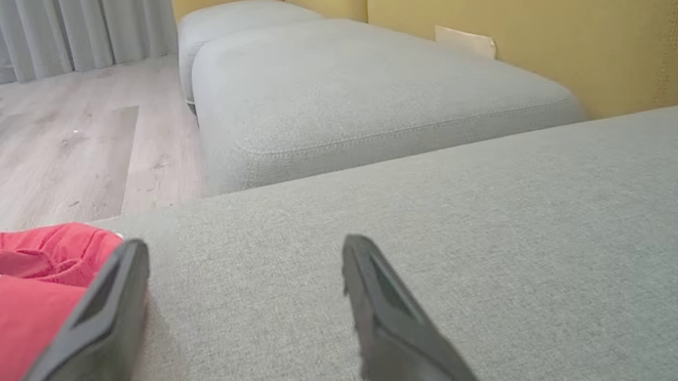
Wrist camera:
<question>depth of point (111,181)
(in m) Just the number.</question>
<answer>1.524</answer>
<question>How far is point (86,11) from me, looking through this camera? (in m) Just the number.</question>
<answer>3.355</answer>
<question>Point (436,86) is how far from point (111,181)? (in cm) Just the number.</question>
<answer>112.7</answer>
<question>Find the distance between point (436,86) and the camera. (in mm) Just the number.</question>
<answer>833</answer>
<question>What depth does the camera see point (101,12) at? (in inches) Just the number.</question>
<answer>134.3</answer>
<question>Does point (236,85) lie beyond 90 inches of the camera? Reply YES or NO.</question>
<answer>NO</answer>
